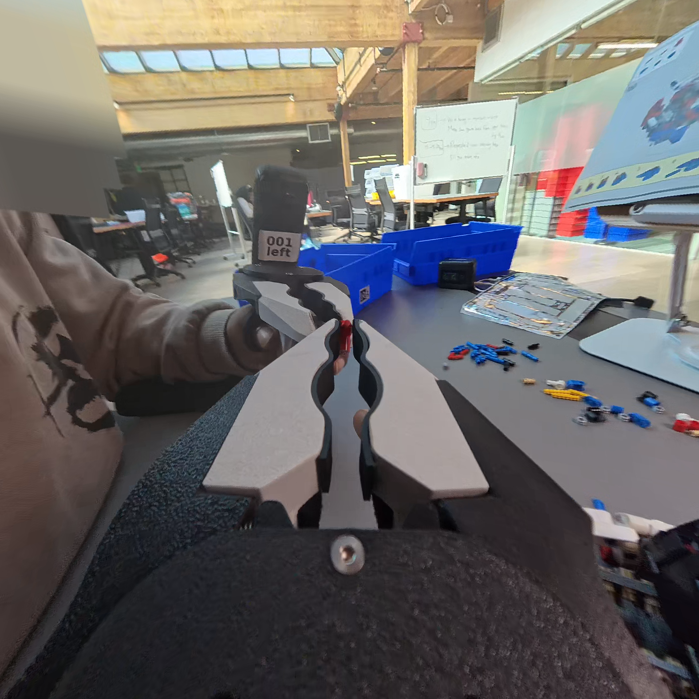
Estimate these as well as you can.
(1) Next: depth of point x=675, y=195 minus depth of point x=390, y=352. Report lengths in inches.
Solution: 6.9 inches
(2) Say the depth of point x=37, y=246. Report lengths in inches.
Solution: 11.5 inches
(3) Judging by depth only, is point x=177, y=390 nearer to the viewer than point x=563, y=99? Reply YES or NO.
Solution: YES
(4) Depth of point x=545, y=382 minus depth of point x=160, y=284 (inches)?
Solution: -149.2 inches
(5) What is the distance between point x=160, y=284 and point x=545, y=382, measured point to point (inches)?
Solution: 191.1 inches
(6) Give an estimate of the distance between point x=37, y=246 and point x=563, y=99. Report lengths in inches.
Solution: 224.5 inches
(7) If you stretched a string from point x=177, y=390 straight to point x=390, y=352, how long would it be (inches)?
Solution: 13.6 inches
